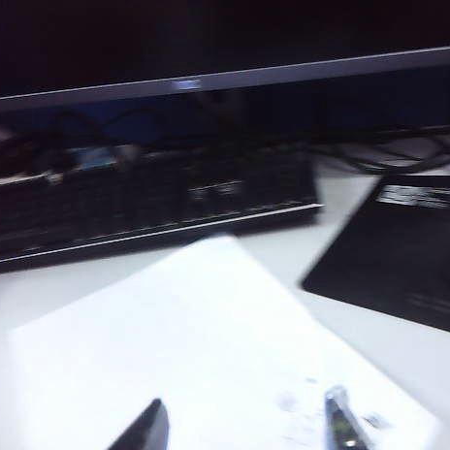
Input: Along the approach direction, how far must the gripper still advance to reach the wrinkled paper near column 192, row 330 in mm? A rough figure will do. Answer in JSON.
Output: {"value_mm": 200}
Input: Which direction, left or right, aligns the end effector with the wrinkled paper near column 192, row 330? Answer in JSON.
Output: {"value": "left"}
